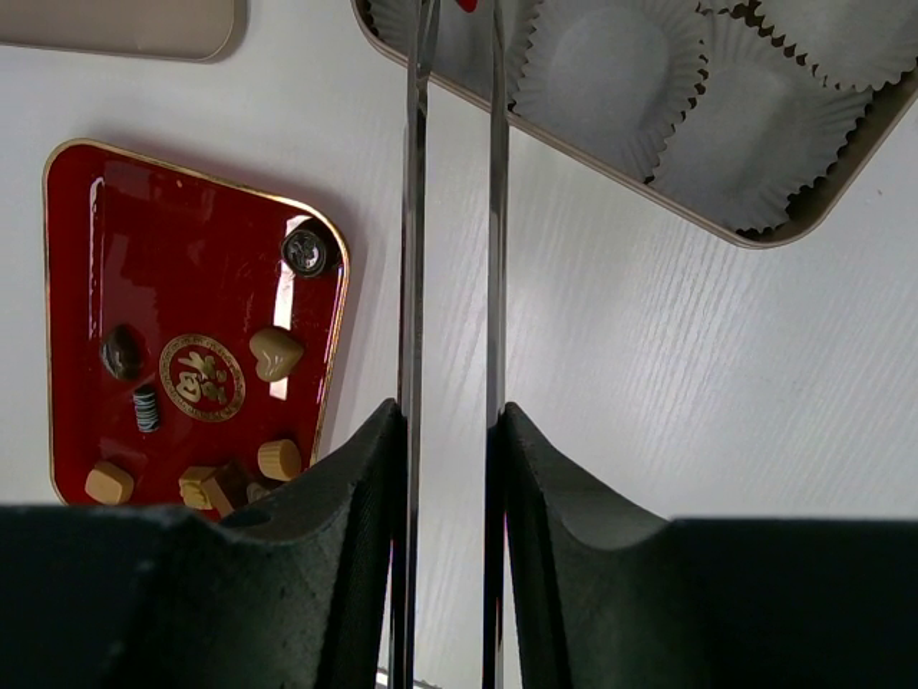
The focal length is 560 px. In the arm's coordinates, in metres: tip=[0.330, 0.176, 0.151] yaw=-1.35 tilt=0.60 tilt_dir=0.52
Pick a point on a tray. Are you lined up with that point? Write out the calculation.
Tray: at (161, 250)
Spot straight below the gripper: (510, 300)
Error right in the picture ≈ -0.188 m
Error up in the picture ≈ 0.020 m
Picture right, in the arm's axes = (cos(yaw), sin(yaw)) = (cos(-1.35), sin(-1.35)) = (0.219, -0.976)
Picture up, in the arm's axes = (-sin(yaw), cos(yaw)) = (0.976, 0.219)
Move = error right × picture right + error up × picture up = -0.188 × (0.219, -0.976) + 0.020 × (0.976, 0.219) = (-0.022, 0.188) m
Goal = tip + move = (0.330, 0.176) + (-0.022, 0.188) = (0.308, 0.364) m
Length of the move = √((-0.022)² + 0.188²) = 0.189 m
Lined up (within 0.02 m)? 0.189 ≥ 0.02, so no
